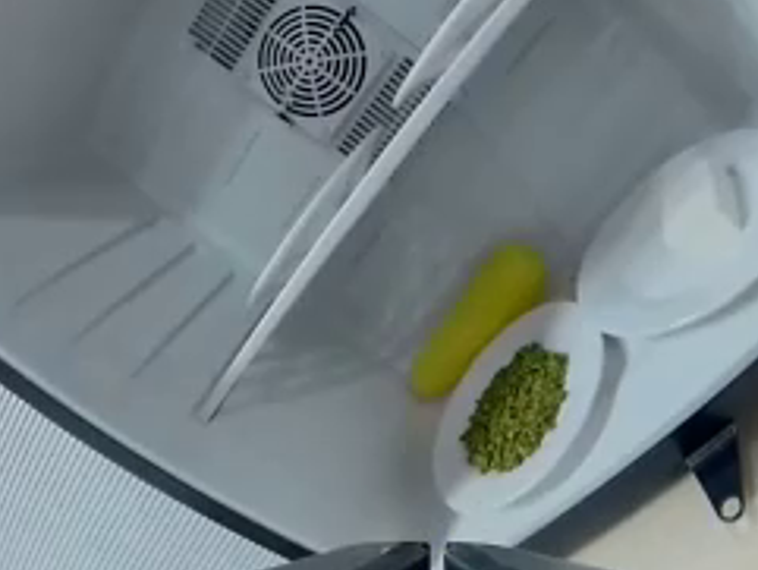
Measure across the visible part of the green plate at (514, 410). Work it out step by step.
Real span: about 14.8 cm
Edge pixels: (448, 503), (587, 316)
Span in pixels = sqrt((587 - 448)^2 + (503 - 316)^2) = 233 px
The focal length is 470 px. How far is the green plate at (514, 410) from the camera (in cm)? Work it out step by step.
Distance = focal length * real span / span in pixels = 470 * 14.8 / 233 = 29.9 cm
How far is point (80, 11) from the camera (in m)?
0.24
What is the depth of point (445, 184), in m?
0.37
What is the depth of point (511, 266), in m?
0.36
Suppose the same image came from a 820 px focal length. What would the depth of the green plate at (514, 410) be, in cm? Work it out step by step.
Distance = focal length * real span / span in pixels = 820 * 14.8 / 233 = 52.1 cm
